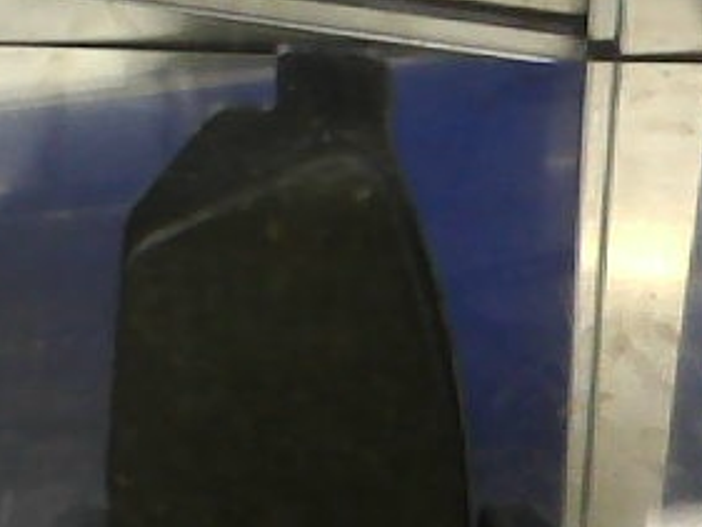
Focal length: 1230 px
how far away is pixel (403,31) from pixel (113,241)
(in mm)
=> Roughly 218 mm in a straight line.
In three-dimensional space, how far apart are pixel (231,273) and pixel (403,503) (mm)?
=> It comes to 26 mm.
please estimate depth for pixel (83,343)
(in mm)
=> It's roughly 485 mm from the lens.
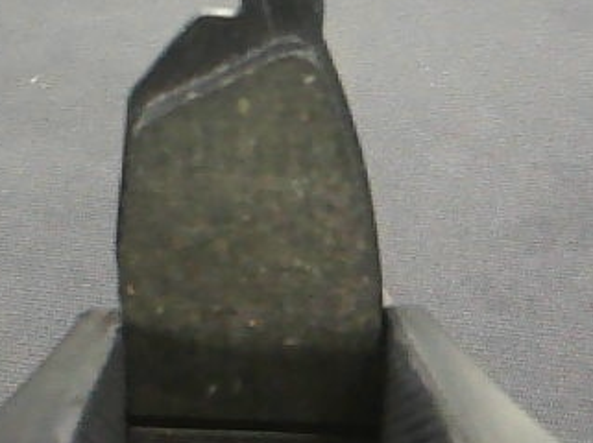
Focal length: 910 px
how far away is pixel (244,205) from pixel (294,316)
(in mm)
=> Roughly 15 mm in a straight line.
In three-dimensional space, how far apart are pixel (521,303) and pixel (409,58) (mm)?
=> It comes to 192 mm.
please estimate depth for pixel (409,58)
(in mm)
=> It's roughly 542 mm from the lens.
